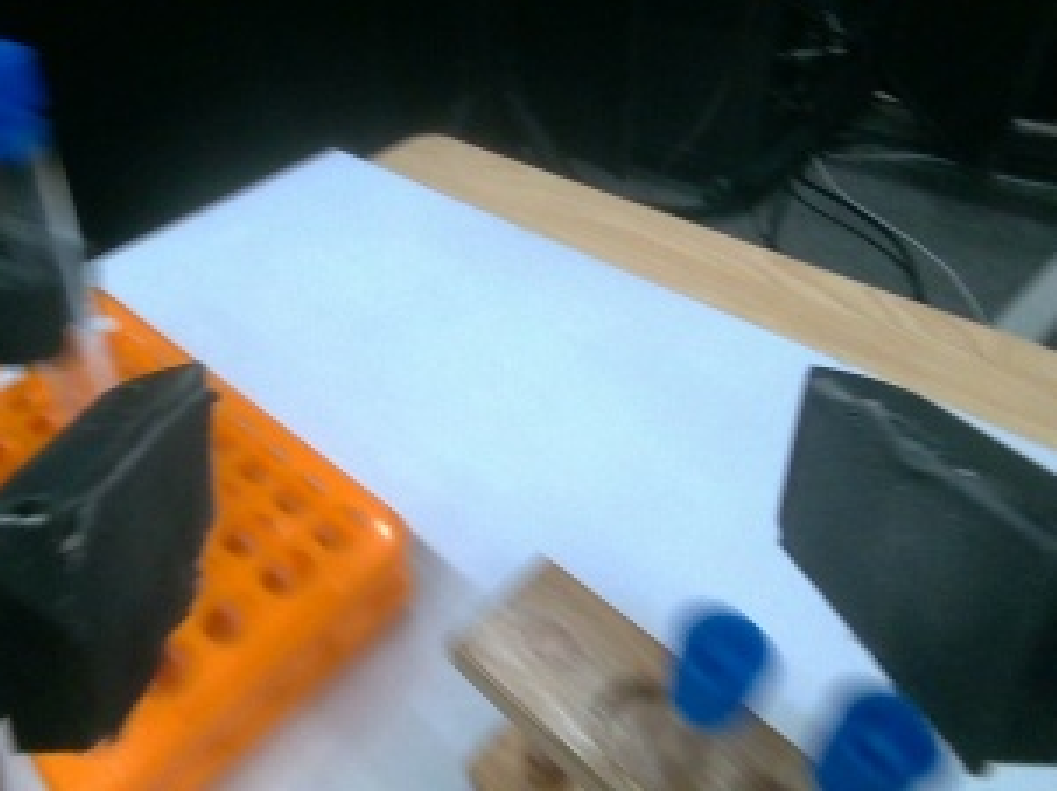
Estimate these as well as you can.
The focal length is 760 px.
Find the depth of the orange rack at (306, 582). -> ~9.5 inches
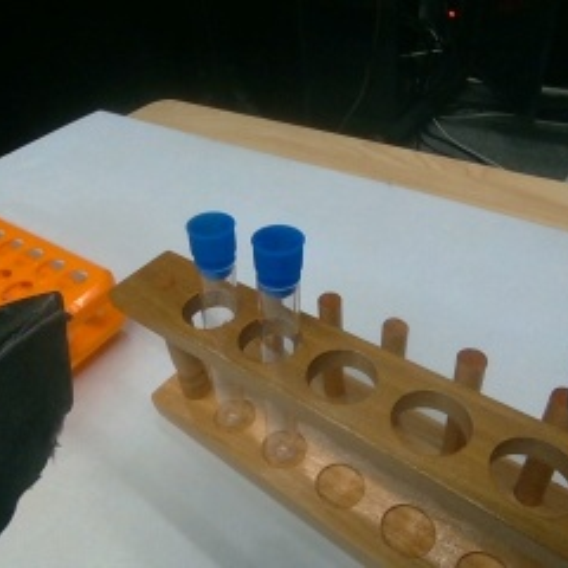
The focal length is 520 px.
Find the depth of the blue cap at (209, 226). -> ~6.7 inches
